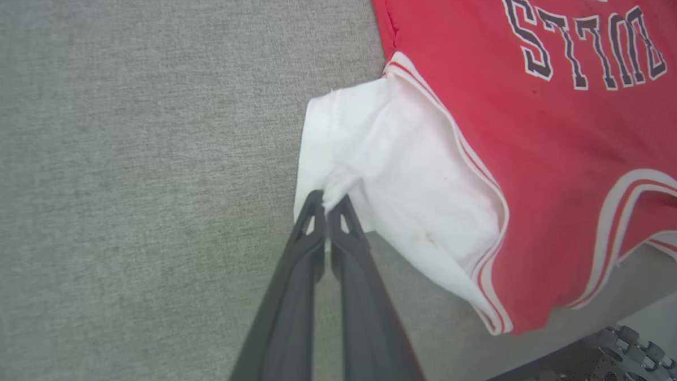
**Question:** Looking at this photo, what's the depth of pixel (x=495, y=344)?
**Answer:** In this image, the depth of pixel (x=495, y=344) is roughly 16.1 cm.

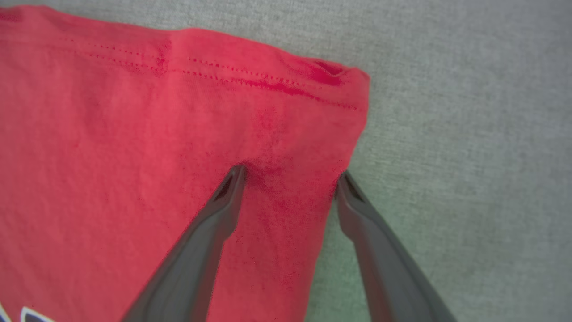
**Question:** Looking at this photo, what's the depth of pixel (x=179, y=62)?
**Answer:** In this image, the depth of pixel (x=179, y=62) is roughly 10.3 cm.

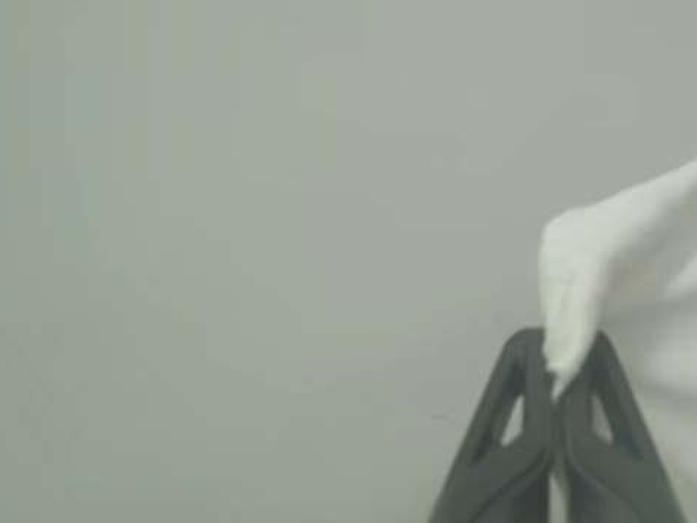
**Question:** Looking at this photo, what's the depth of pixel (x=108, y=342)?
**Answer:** In this image, the depth of pixel (x=108, y=342) is roughly 60.5 cm.

